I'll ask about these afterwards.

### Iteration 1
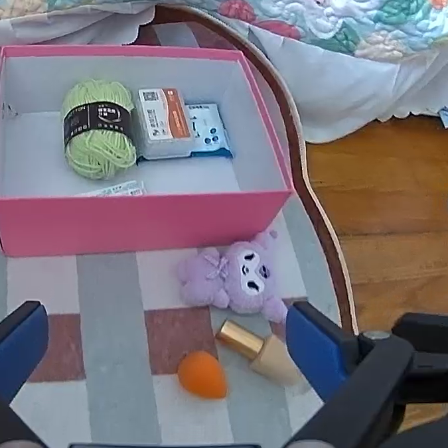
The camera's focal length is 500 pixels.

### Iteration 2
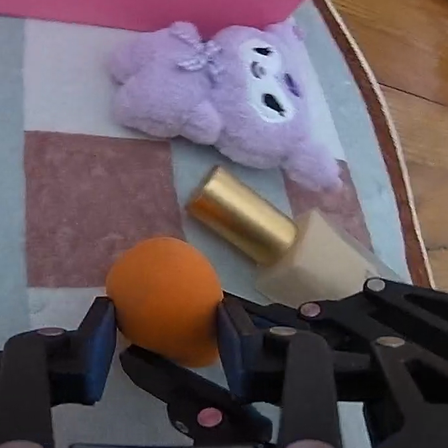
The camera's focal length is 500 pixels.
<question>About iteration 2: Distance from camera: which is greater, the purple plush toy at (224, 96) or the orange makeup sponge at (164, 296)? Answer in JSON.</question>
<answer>{"value": "purple plush toy"}</answer>
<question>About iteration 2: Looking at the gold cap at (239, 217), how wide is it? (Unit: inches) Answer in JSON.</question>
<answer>{"value_in": 0.9}</answer>
